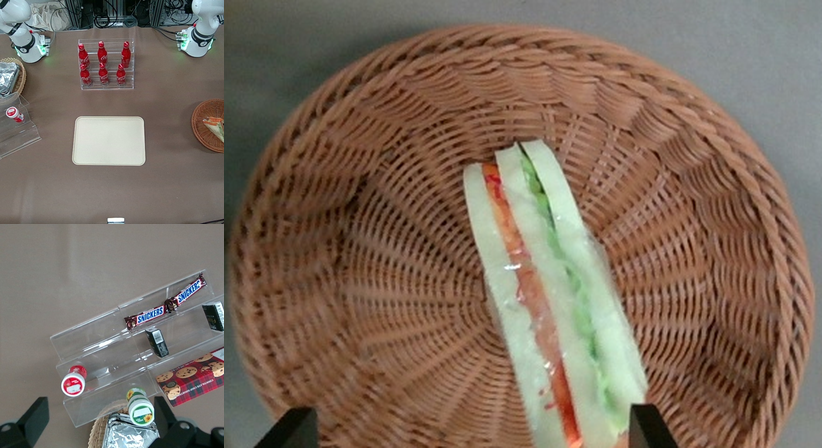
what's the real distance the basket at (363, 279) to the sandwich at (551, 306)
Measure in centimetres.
It comes to 12.6 cm.
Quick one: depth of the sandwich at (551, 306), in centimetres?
Somewhere near 25.2 cm.
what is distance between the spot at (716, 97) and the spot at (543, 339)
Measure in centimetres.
roughly 15.7 cm
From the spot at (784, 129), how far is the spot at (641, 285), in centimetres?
I'd say 11.5 cm.
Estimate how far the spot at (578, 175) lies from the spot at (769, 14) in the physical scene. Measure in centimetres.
approx 12.9 cm
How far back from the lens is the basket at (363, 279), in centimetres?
I'd say 32.2 cm.
